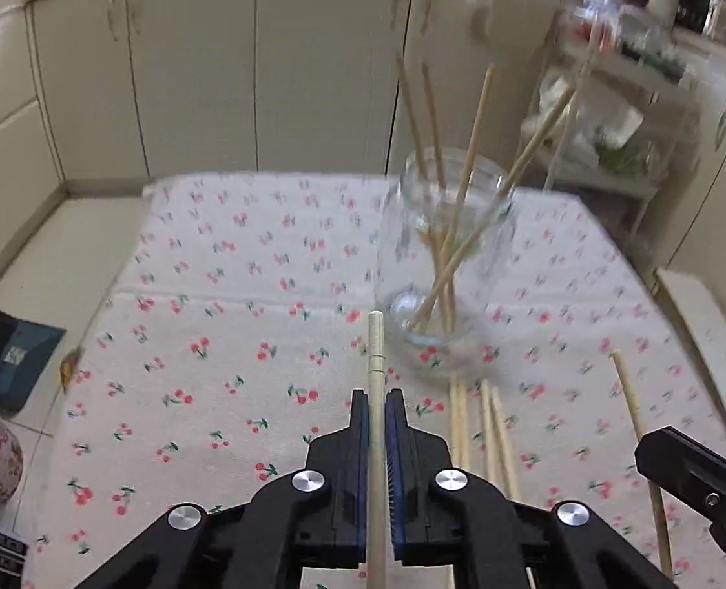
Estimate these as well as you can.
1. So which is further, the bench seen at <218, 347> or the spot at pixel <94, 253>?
The spot at pixel <94, 253>, by depth.
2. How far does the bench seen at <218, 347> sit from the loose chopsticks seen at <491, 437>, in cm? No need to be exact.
It comes to 19 cm.
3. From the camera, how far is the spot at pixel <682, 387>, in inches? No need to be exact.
The camera is 10 in from the spot at pixel <682, 387>.
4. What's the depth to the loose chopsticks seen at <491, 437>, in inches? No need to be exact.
About 9 in from the camera.
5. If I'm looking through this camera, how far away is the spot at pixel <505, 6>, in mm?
About 649 mm from the camera.
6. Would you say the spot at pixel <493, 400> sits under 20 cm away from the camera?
No.
